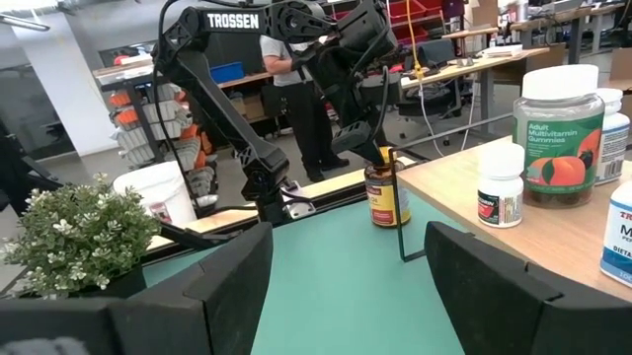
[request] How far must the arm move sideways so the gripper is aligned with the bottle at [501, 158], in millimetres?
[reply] right by 136
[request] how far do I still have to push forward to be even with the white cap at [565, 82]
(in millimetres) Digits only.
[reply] 160
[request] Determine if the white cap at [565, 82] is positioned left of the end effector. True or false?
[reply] false
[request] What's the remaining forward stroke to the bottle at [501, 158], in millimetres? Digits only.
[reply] 147
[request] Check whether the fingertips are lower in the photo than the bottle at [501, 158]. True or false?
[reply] true
